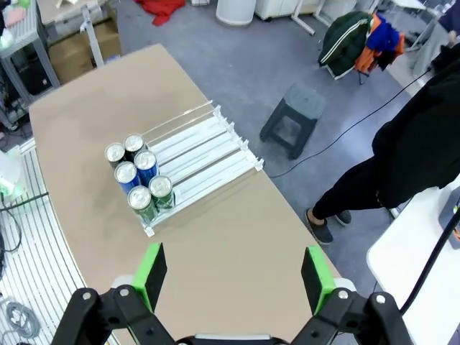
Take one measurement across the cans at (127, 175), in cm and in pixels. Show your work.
Actual size ~ 4.8 cm
Edges: (118, 182), (136, 170)
Apparent size = sqrt((136 - 118)**2 + (182 - 170)**2) = 22 px
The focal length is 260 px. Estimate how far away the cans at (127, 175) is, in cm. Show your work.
Distance = focal length * actual size / apparent size = 260 * 4.8 / 22 = 56.7 cm
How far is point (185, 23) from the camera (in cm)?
231.0
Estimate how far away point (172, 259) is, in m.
0.631
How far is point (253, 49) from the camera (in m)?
2.265
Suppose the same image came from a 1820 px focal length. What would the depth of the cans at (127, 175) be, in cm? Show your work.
Distance = focal length * actual size / apparent size = 1820 * 4.8 / 22 = 397.1 cm
